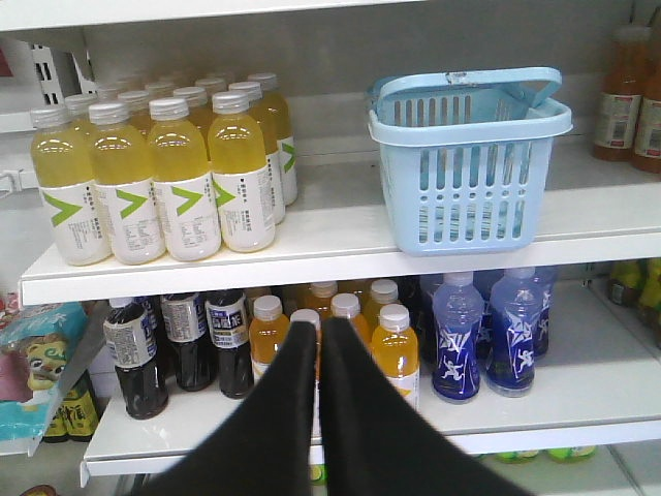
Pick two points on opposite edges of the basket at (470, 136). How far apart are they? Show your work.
True size ≈ 19.4 cm
Opposite edges: (467, 72), (478, 252)
Apparent size = √((478 - 467)² + (252 - 72)²) = 180 px
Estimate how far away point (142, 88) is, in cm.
70.1
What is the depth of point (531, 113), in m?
0.582
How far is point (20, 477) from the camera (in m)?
1.015
